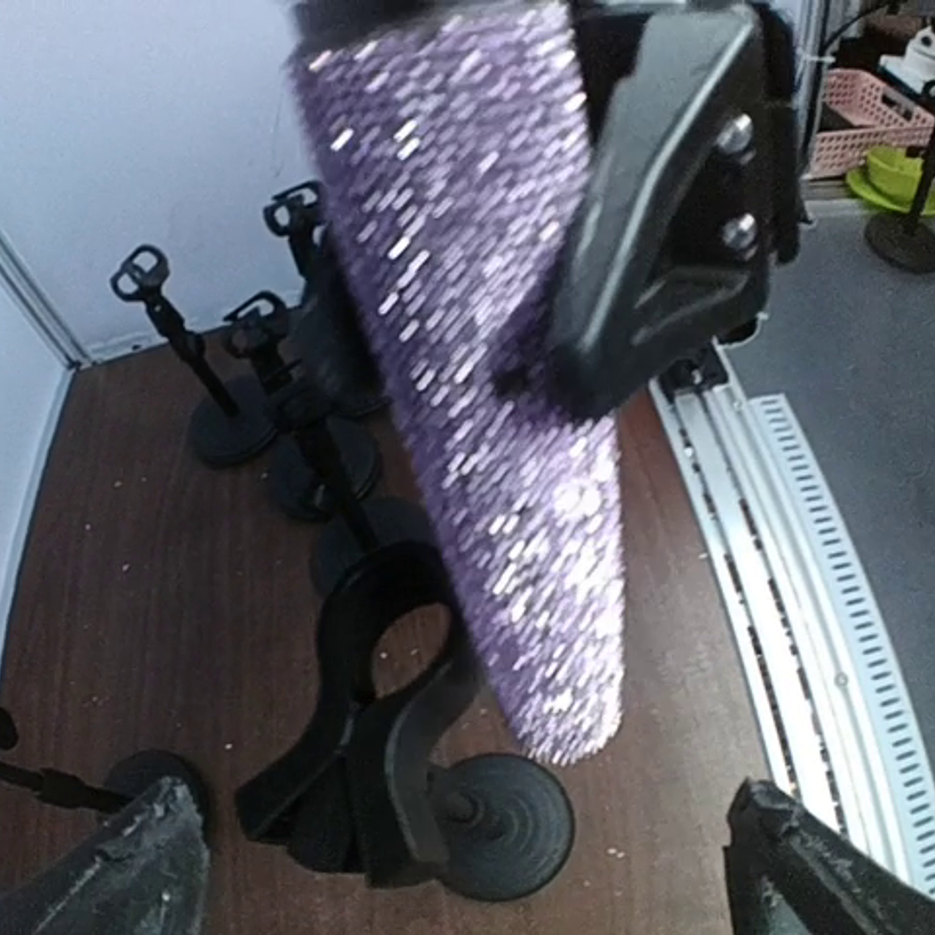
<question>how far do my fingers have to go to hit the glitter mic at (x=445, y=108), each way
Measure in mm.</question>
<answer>left 3 millimeters / up 99 millimeters / forward 19 millimeters</answer>
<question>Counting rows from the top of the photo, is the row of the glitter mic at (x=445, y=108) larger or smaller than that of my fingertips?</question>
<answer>smaller</answer>
